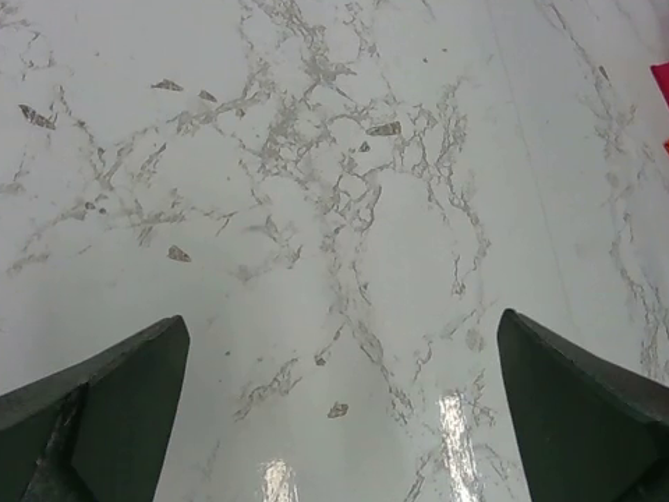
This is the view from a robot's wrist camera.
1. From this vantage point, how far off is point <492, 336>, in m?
0.310m
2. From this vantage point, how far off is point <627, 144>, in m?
0.429m
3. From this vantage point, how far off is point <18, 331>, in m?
0.217m
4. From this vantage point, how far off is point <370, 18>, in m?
0.359m
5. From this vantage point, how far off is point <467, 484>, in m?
0.271m
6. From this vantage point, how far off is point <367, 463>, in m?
0.255m
